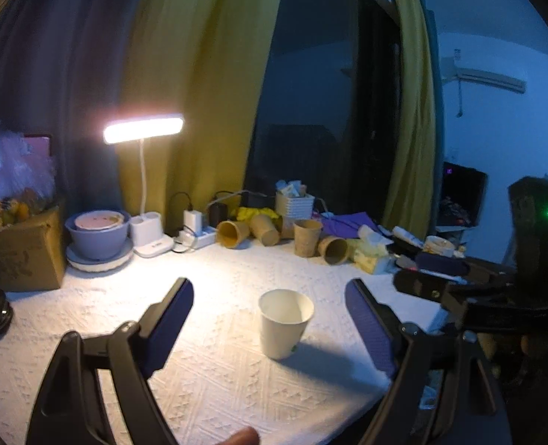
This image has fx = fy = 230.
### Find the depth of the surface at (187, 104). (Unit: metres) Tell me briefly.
The z-distance from the camera to the surface at (187, 104) is 0.549 metres.

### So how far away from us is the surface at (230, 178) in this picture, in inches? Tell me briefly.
The surface at (230, 178) has a depth from the camera of 26.3 inches.

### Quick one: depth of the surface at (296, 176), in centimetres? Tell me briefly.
The distance between the lens and the surface at (296, 176) is 113.4 centimetres.

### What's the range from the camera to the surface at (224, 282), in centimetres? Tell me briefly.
Measured from the camera, the surface at (224, 282) is 42.4 centimetres away.

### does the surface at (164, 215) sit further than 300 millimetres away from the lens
Yep.

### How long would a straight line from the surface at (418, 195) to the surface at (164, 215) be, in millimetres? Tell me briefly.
From the surface at (418, 195) to the surface at (164, 215) it is 1261 millimetres.

